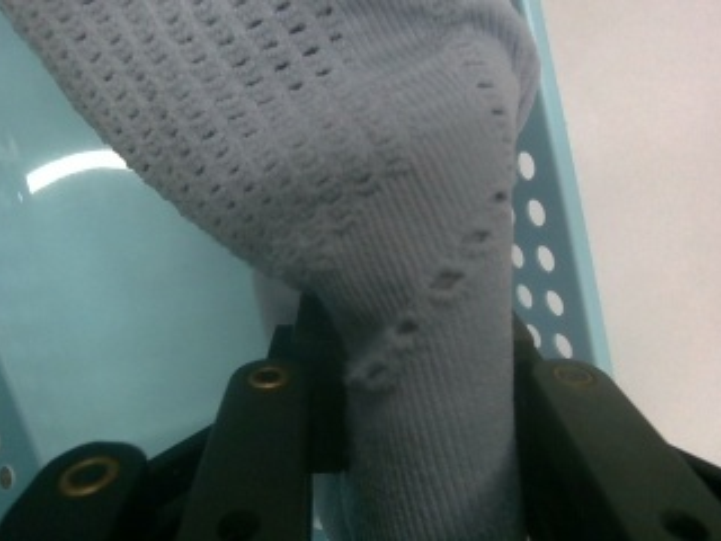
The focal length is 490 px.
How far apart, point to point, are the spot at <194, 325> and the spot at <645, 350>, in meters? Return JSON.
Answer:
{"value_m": 0.225}
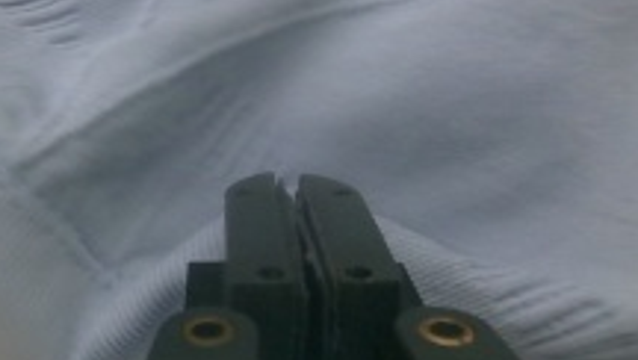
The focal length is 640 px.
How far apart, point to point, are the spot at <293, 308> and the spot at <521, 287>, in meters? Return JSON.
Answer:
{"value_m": 0.061}
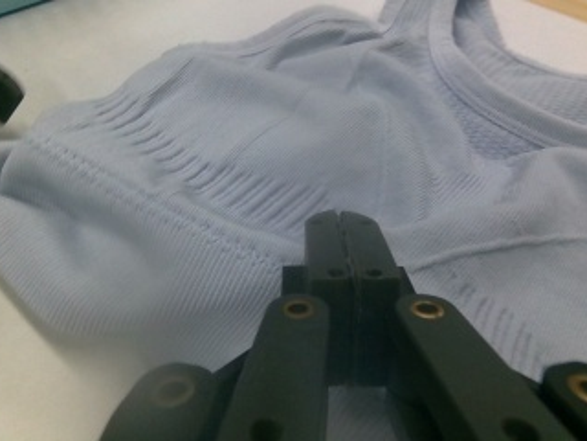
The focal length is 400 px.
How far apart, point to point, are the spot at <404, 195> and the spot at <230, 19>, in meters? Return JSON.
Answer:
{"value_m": 0.185}
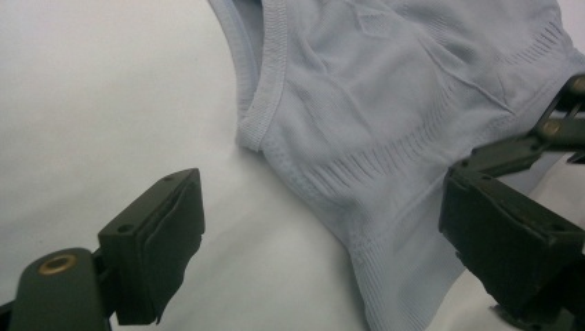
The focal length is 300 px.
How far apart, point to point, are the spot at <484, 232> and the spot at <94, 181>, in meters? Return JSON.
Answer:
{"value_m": 0.157}
